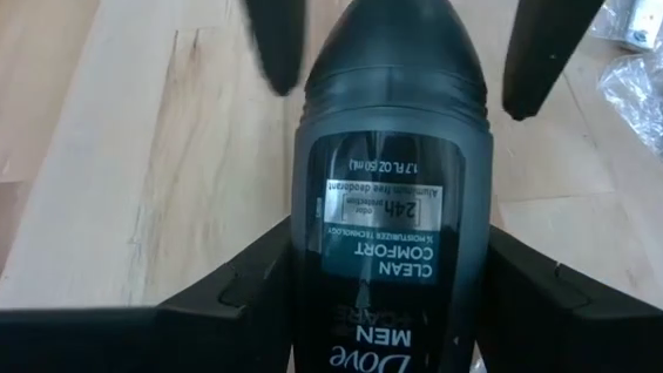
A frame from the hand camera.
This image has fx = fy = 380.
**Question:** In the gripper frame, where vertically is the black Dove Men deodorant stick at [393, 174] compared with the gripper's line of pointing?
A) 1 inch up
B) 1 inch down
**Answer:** A

